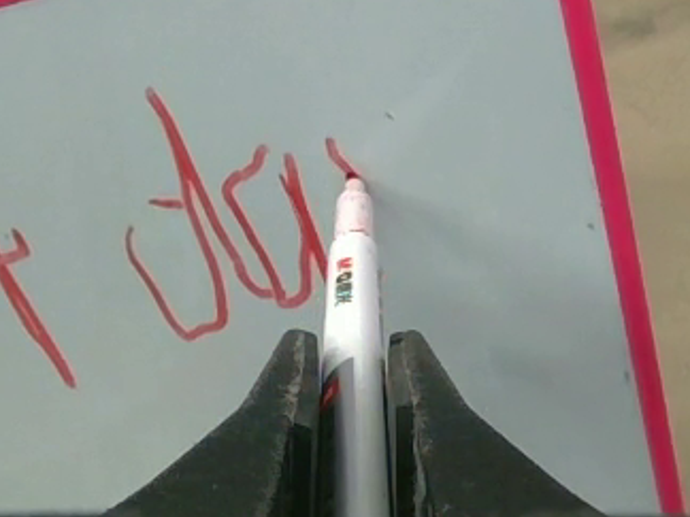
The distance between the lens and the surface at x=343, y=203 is 20 cm.
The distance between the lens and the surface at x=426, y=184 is 20 cm.
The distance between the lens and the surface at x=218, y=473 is 9 cm.
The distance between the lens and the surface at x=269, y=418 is 11 cm.
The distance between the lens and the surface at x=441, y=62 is 19 cm.
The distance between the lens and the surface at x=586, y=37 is 18 cm.
